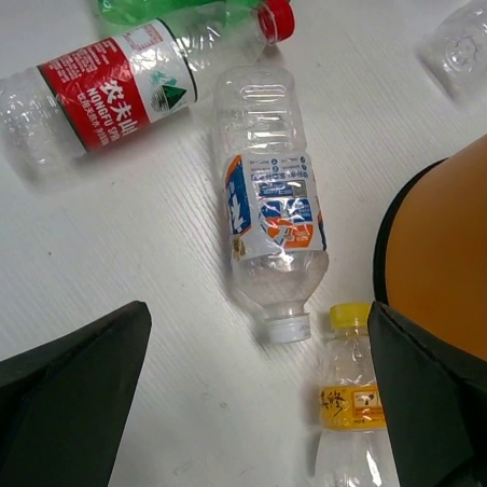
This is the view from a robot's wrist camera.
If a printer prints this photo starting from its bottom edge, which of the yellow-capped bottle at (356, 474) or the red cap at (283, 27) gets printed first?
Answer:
The yellow-capped bottle.
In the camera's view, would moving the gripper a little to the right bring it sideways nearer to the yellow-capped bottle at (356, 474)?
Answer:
Yes.
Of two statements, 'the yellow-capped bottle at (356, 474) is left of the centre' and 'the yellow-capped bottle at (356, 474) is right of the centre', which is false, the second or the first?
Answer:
The first.
